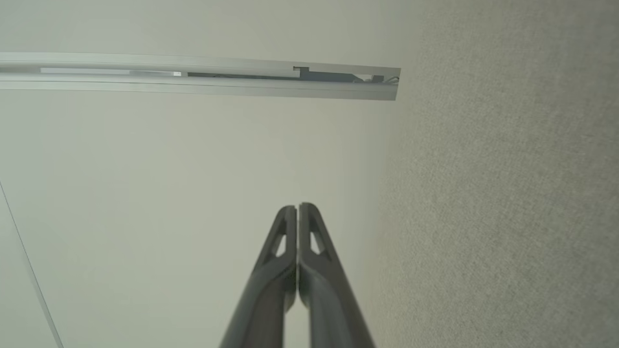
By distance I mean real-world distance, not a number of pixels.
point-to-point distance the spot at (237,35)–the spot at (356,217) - 526 mm
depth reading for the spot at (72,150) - 755 mm
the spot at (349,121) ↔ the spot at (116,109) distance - 548 mm
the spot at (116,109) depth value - 729 mm
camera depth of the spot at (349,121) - 761 mm
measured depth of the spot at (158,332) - 978 mm
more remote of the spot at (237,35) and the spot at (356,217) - the spot at (356,217)
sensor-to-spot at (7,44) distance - 668 mm
